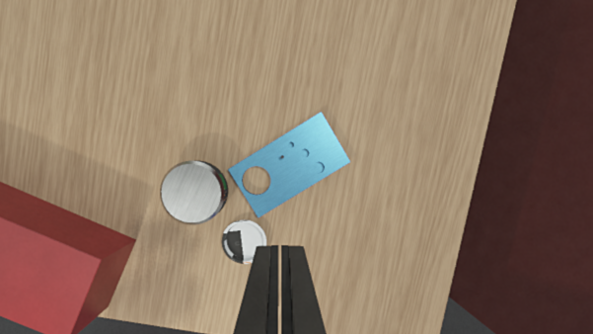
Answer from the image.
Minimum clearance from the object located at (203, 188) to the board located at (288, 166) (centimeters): 1.0
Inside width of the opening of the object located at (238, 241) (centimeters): 5.6
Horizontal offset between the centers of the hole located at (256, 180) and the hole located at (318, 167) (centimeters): 8.9
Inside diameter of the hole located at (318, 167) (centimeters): 1.6
